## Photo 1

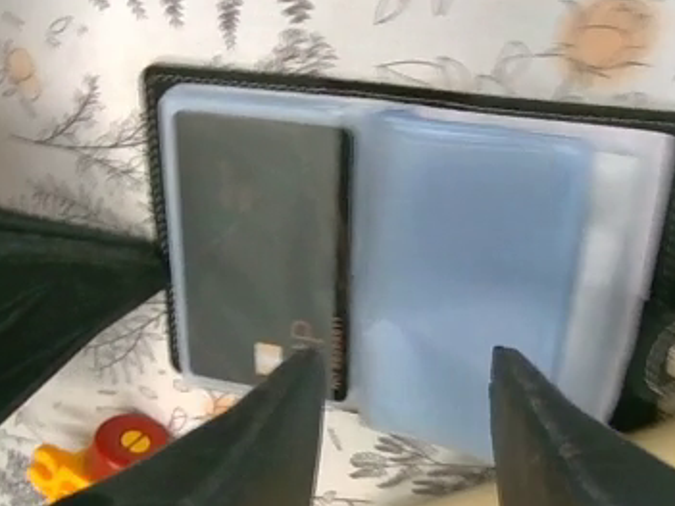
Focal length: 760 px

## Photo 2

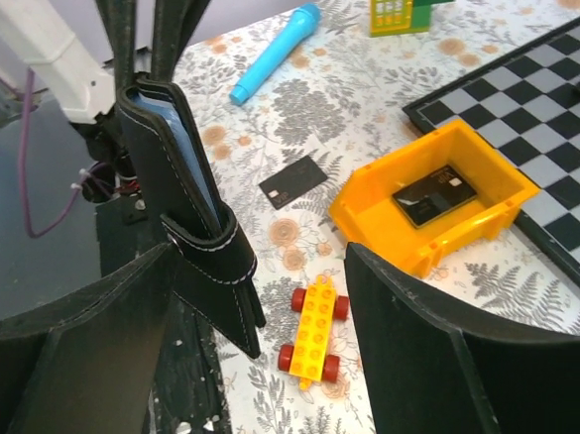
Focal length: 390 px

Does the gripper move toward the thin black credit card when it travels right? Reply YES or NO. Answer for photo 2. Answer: YES
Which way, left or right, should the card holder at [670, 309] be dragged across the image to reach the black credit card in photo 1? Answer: left
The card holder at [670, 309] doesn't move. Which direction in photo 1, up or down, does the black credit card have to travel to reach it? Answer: down
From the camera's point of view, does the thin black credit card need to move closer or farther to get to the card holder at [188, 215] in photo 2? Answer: closer
